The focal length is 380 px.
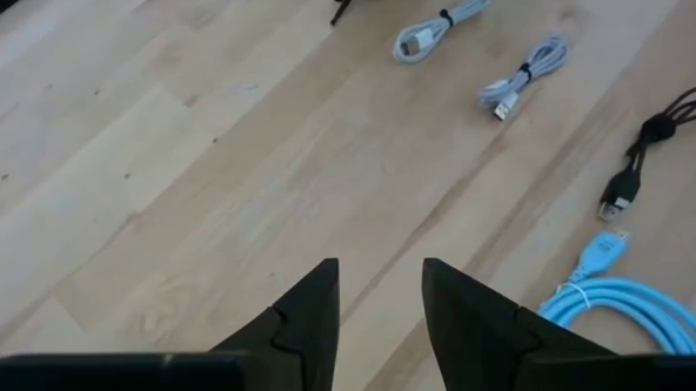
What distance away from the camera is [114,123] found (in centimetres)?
35.8

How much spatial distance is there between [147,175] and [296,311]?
12.57 inches

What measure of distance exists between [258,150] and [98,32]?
232 millimetres

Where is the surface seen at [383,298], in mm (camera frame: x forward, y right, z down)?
(293, 28, 80)

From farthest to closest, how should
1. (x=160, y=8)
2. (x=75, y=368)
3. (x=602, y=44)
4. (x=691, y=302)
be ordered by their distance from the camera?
(x=160, y=8) > (x=602, y=44) > (x=691, y=302) > (x=75, y=368)

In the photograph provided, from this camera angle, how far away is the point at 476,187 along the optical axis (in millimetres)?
319

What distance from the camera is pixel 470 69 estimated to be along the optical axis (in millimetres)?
357

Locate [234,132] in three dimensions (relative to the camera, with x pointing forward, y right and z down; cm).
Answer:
(34.9, -10.4, -5.8)

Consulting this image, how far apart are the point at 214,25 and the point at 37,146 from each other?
8.14 inches

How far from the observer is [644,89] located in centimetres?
34.0

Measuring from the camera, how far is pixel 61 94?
37.2cm

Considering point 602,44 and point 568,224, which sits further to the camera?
point 602,44

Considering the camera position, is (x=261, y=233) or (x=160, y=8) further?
(x=160, y=8)

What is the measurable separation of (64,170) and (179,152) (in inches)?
4.31

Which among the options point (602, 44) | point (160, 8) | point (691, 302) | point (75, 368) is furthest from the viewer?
point (160, 8)

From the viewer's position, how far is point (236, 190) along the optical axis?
329mm

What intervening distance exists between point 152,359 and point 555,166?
1.141 ft

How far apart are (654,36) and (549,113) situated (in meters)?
0.131

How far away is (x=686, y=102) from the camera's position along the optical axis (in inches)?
12.73

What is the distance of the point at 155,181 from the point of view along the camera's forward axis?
33.6cm

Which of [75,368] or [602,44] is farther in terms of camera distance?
[602,44]

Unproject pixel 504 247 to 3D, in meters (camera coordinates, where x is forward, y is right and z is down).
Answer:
(0.302, 0.124, 0.041)

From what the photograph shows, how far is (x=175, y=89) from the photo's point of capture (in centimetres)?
36.7
